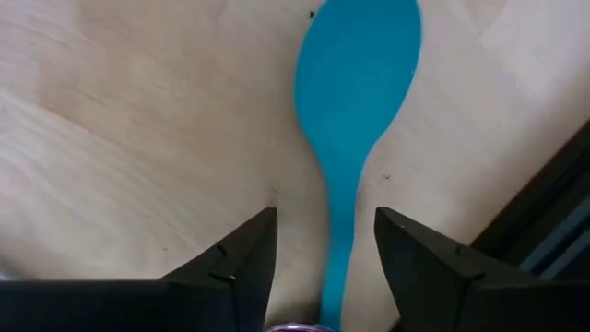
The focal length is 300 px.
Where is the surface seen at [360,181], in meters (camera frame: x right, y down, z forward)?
(0.025, 0.005, 0.114)

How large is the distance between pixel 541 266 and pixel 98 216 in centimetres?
17.7

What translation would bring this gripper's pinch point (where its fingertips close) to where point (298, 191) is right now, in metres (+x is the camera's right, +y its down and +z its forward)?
(-0.010, -0.010, 0.002)

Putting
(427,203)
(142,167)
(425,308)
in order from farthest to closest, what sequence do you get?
(427,203) > (142,167) > (425,308)

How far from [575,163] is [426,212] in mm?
59

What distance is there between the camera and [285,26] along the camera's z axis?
8.9cm

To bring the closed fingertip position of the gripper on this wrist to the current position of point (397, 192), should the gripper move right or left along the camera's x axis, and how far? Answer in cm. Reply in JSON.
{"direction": "right", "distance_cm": 3.0}

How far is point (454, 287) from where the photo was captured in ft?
0.202

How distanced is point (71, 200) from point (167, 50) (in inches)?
2.29

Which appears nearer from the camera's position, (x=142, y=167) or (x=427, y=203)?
(x=142, y=167)

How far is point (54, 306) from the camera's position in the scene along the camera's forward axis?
0.117 feet

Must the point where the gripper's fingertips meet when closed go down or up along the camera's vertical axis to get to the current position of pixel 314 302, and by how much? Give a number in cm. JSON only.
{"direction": "down", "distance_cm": 4.2}

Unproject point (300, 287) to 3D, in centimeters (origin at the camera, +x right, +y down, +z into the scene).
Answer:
(0.2, 5.1, 12.9)

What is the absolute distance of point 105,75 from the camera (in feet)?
0.278

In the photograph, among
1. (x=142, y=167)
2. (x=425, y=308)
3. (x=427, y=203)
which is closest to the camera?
(x=425, y=308)

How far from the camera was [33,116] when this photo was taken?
85 mm

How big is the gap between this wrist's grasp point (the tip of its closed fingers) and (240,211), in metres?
0.031

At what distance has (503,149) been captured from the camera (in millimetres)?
121

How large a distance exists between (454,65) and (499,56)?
0.69 inches

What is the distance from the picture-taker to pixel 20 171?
0.296ft

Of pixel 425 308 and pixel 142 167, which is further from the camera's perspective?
pixel 142 167

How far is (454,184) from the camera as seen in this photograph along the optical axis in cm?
12.4

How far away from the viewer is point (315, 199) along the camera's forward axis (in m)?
0.114

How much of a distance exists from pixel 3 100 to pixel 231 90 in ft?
0.204

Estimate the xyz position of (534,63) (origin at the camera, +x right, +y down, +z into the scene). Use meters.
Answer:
(0.088, -0.039, 0.109)

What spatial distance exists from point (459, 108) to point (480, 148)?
21mm
